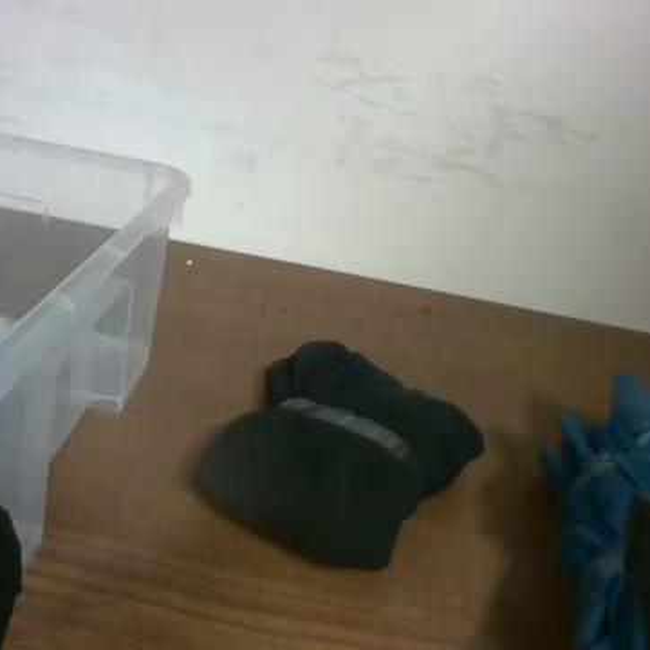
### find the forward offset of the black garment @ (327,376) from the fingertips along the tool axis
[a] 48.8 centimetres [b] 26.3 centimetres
b

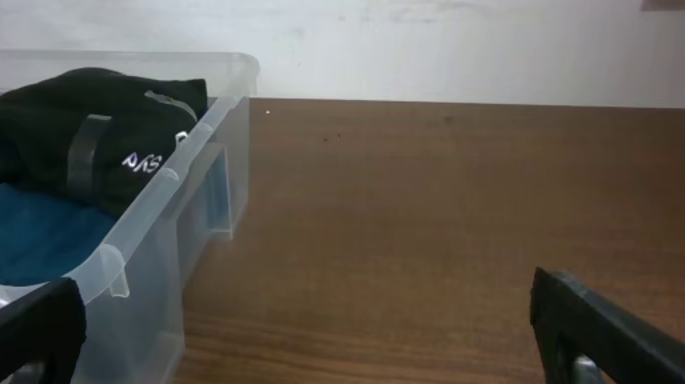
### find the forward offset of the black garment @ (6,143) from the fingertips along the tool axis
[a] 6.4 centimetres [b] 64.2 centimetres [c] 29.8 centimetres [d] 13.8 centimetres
d

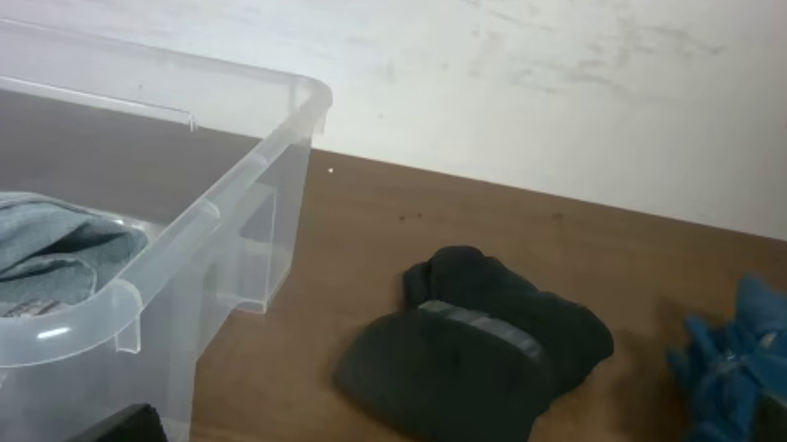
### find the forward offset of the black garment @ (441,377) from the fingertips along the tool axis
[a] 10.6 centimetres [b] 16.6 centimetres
b

